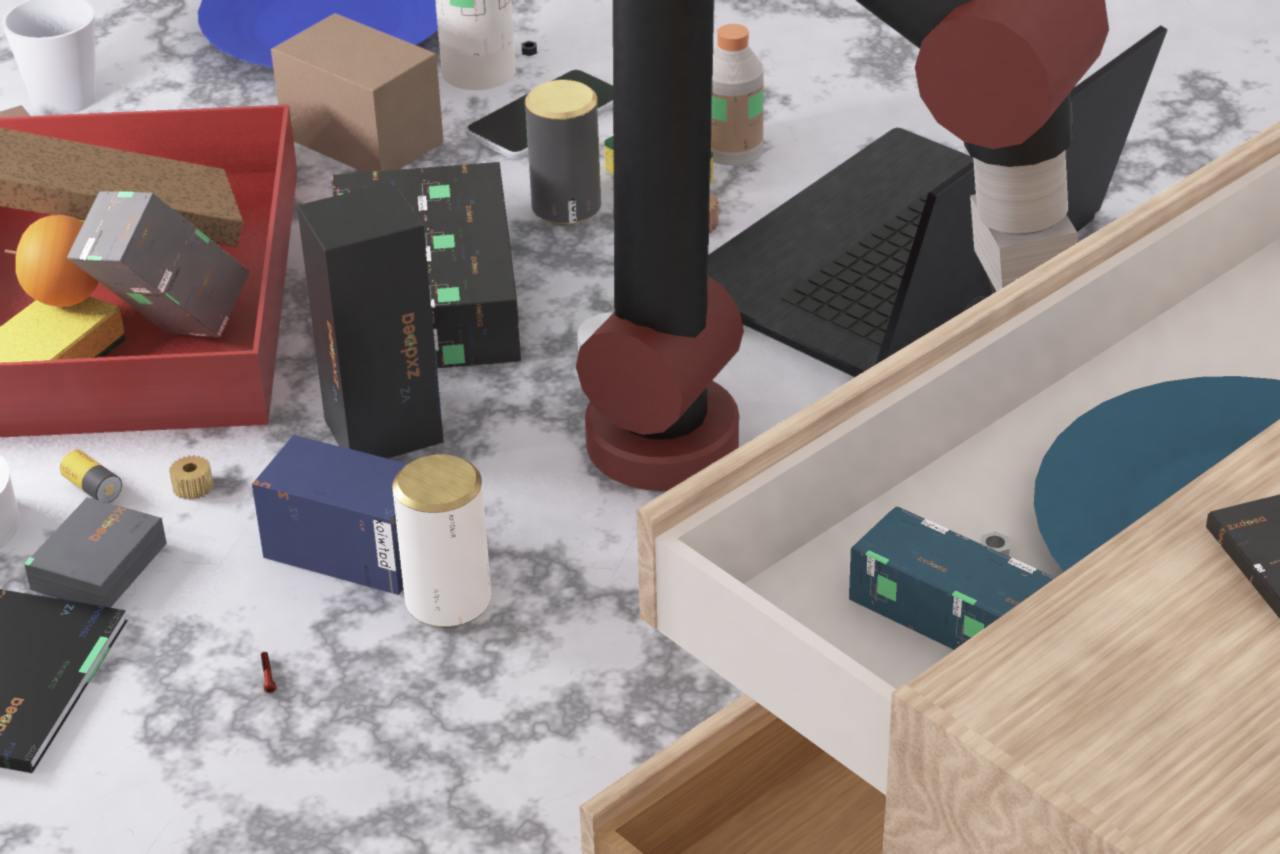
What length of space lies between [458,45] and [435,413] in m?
0.58

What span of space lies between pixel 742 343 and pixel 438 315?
267 mm

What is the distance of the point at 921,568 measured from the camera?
1298 mm

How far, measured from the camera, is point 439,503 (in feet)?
5.90

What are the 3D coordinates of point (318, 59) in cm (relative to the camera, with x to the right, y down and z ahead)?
(-30.8, -35.2, 236.2)

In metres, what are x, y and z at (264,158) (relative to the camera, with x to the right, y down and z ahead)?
(-0.362, -0.259, 2.376)

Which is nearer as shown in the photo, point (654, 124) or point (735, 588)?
point (735, 588)

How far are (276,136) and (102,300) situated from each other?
0.837ft

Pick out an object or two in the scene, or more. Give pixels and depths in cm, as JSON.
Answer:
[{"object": "can", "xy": [442, 540], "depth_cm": 181.6}]

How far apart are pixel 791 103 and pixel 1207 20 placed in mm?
468

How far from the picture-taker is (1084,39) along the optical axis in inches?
64.44

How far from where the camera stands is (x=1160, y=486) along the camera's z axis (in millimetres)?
1400

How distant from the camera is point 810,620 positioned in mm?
1325

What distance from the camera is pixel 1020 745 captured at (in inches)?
44.40

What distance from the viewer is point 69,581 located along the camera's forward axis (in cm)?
189.2

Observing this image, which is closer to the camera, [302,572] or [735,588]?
[735,588]

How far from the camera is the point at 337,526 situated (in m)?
1.89

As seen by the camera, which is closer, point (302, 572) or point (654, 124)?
point (654, 124)
